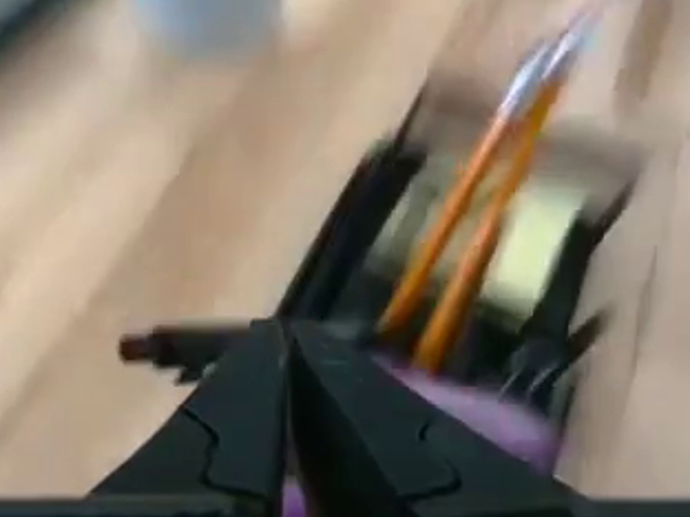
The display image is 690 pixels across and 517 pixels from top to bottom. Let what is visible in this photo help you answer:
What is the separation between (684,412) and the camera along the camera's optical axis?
329 millimetres

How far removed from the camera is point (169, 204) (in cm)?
34.3

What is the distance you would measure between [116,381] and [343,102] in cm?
20.2

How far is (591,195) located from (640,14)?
0.558ft

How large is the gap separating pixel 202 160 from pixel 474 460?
1.033 feet

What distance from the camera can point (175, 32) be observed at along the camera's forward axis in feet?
1.302

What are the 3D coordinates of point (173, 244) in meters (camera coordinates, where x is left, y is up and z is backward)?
(0.081, 0.007, -0.331)

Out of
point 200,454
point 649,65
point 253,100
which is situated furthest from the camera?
point 649,65

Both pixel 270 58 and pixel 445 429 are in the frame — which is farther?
pixel 270 58

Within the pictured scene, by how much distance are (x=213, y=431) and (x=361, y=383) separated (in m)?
0.021

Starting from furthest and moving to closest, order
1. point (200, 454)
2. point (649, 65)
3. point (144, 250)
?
point (649, 65), point (144, 250), point (200, 454)

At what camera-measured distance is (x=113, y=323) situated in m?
0.303

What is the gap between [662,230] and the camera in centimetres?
38.6

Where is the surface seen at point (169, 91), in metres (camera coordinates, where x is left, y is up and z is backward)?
(0.098, 0.093, -0.386)

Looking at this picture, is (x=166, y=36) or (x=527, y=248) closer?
(x=527, y=248)

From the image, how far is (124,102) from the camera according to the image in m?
0.376

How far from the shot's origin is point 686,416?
0.328 m

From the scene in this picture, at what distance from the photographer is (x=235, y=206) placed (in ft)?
1.148

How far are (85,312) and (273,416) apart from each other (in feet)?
0.828

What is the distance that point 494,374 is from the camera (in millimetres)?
292

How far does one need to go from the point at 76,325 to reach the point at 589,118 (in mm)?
301

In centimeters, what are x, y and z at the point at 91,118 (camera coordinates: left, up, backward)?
(13.6, 7.5, -36.6)

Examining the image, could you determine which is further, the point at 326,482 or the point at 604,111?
the point at 604,111
